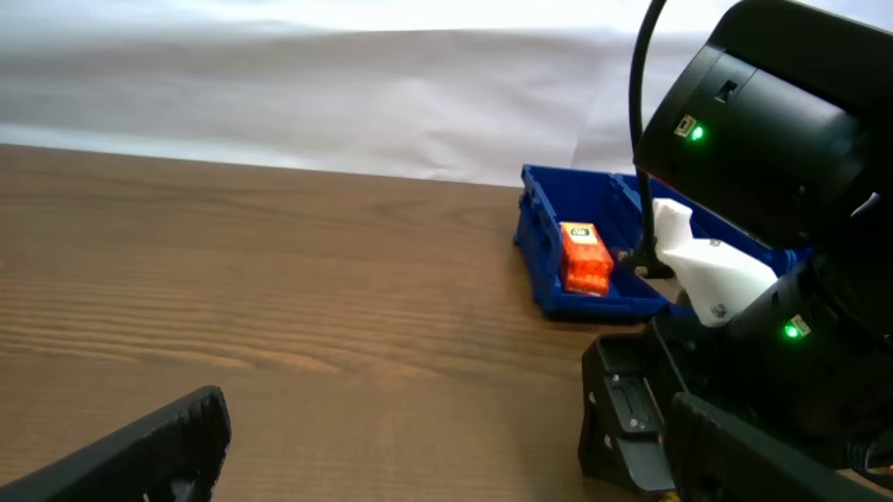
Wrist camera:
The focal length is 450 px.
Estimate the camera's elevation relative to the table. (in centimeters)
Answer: approximately 25.0 cm
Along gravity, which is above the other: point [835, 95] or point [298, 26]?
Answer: point [835, 95]
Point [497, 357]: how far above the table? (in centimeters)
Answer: approximately 0.0 cm
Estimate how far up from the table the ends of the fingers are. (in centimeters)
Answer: approximately 16.8 cm
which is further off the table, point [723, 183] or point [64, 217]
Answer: point [723, 183]
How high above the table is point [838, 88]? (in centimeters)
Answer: approximately 23.2 cm
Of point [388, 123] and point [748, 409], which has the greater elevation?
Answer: point [748, 409]
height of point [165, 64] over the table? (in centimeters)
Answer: approximately 11.9 cm
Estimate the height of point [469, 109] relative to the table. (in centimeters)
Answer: approximately 10.1 cm
